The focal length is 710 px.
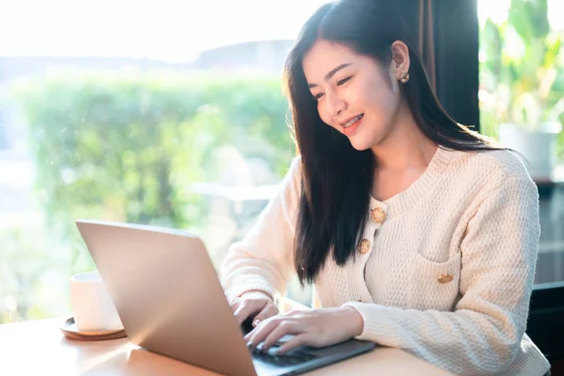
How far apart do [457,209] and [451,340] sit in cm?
31

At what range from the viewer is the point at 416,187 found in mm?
1546

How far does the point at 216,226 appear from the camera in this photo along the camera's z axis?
7.09 feet

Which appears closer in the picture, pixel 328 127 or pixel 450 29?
pixel 328 127

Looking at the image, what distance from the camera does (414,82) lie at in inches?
64.8

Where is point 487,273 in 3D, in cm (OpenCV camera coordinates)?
(40, 16, 137)

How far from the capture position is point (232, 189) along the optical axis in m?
2.18

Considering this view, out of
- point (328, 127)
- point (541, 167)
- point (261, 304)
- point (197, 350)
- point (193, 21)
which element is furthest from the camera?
point (541, 167)

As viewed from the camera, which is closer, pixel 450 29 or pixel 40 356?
pixel 40 356

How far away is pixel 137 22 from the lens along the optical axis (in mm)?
2034

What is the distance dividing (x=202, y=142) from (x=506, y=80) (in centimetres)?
114

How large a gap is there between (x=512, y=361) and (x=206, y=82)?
1.21 metres

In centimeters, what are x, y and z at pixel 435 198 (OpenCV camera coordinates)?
(33, 2, 151)

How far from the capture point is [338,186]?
168cm

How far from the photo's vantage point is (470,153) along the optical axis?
1536mm

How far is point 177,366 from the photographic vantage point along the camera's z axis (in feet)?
3.77

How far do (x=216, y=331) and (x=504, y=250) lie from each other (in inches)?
24.8

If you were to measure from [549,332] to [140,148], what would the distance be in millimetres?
1591

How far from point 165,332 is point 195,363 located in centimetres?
7

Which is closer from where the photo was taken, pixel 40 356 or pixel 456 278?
pixel 40 356

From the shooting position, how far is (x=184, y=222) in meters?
2.12

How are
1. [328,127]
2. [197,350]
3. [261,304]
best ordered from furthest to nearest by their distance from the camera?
[328,127]
[261,304]
[197,350]

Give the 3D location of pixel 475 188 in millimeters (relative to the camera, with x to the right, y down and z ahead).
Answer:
(399, 0, 1465)
